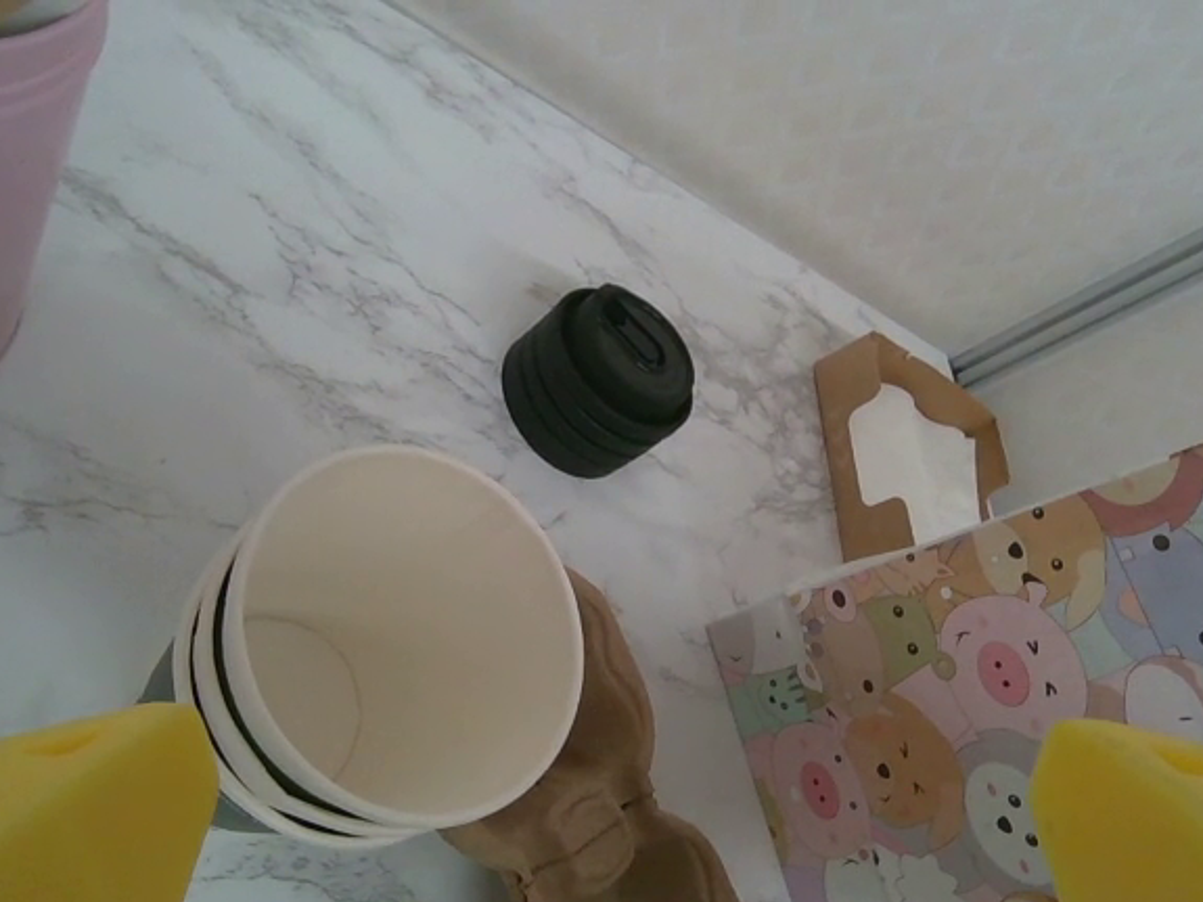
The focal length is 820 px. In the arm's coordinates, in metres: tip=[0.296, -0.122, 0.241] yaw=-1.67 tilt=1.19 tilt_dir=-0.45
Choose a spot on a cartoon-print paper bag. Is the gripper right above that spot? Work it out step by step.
Cartoon-print paper bag: pixel (900, 689)
Going straight down, the gripper lands at: (122, 885)
Offset right in the image ≈ 0.273 m
Offset up in the image ≈ 0.097 m
Image right, in the arm's axes = (cos(yaw), sin(yaw)) = (cos(-1.67), sin(-1.67)) = (-0.099, -0.995)
Image up, in the arm's axes = (-sin(yaw), cos(yaw)) = (0.995, -0.099)
Move = offset right · image right + offset up · image up = 0.273 · (-0.099, -0.995) + 0.097 · (0.995, -0.099) = (0.069, -0.281) m
Goal = tip + move = (0.296, -0.122) + (0.069, -0.281) = (0.365, -0.403) m
Length of the move = √(0.069² + (-0.281)²) = 0.289 m
Lined up (within 0.02 m)? 0.289 ≥ 0.02, so no
